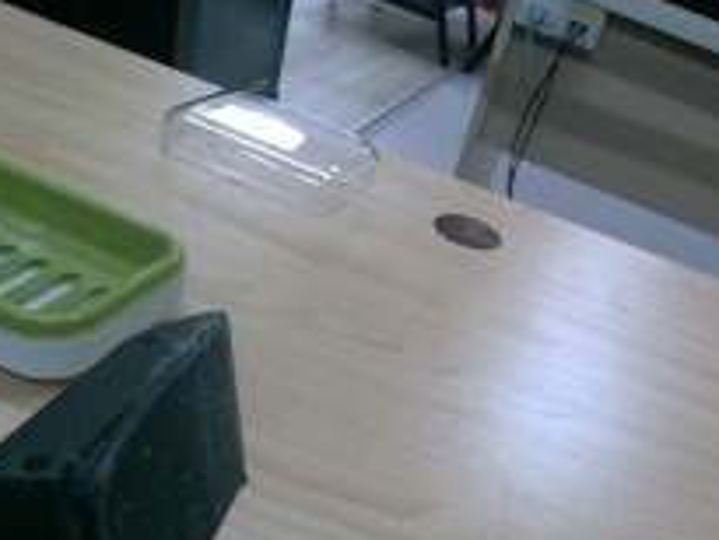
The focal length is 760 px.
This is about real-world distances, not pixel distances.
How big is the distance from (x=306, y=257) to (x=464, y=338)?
107 mm

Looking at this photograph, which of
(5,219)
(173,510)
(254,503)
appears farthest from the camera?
(5,219)

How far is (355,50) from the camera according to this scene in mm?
3037

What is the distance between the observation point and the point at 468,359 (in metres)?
0.40

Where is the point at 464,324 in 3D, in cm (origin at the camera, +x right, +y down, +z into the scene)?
(6.0, 3.1, 43.1)

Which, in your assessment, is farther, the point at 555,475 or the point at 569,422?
the point at 569,422

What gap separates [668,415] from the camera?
1.280ft

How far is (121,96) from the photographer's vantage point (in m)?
0.60

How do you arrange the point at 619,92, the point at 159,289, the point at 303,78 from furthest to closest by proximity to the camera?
the point at 303,78, the point at 619,92, the point at 159,289

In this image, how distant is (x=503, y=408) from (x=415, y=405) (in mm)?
46

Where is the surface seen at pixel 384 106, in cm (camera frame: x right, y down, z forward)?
(9.0, -52.7, 255.5)

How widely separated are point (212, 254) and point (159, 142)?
0.467 feet

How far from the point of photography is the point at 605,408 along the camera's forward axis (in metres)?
0.39

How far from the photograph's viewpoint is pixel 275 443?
326 mm

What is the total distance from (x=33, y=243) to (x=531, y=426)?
0.25 metres

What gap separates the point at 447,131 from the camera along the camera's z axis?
247.0 centimetres

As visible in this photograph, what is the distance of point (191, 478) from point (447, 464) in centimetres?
25.9

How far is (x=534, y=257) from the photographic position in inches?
20.56

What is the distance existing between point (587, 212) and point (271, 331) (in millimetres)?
1240

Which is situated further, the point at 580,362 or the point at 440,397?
the point at 580,362

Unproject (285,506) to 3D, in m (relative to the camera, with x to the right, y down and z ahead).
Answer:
(-0.028, 0.091, 0.297)

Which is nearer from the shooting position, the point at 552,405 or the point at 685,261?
the point at 552,405

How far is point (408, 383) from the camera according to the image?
14.77 inches
